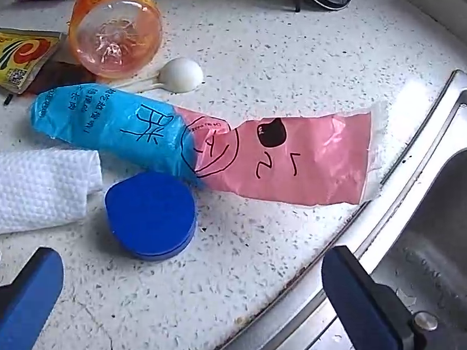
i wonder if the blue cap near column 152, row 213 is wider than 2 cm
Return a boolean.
true
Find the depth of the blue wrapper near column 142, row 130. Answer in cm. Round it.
19 cm
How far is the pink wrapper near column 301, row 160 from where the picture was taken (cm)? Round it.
15 cm
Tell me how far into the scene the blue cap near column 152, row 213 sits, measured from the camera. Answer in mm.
163 mm
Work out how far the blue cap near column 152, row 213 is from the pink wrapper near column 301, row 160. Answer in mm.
75 mm
